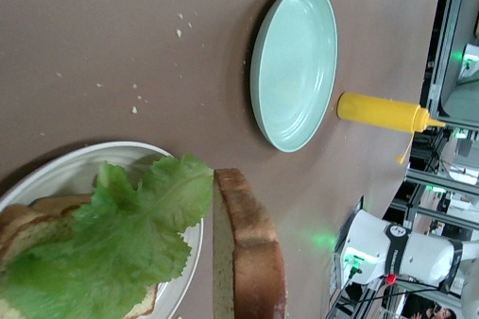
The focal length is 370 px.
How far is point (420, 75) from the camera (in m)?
1.32
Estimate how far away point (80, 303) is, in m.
0.25
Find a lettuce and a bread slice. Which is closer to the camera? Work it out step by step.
Lettuce: pixel (77, 284), depth ≈ 24.3 cm
Bread slice: pixel (249, 291), depth ≈ 12.7 cm
Comparison: 12.7 < 24.3
Answer: bread slice
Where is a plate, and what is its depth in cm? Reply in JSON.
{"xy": [294, 62], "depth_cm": 48.1}
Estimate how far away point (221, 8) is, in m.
0.35
